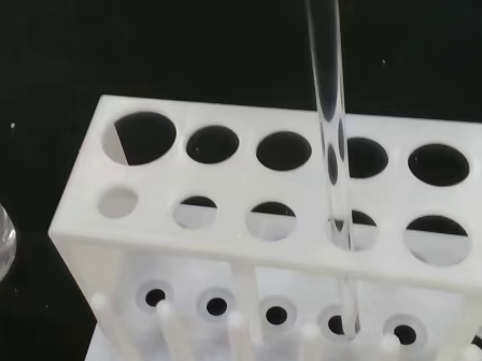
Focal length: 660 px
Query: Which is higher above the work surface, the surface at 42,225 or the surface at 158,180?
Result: the surface at 158,180
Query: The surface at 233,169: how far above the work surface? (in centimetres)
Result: roughly 8.9 cm
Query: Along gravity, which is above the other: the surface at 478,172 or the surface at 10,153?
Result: the surface at 478,172
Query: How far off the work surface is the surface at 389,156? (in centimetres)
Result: roughly 8.9 cm
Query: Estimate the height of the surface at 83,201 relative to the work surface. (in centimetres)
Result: roughly 8.9 cm
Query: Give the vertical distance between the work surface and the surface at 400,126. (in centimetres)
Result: roughly 8.9 cm
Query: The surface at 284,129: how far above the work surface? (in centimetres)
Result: roughly 8.8 cm
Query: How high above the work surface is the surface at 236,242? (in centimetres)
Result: roughly 9.0 cm
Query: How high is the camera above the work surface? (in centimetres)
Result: roughly 29.1 cm
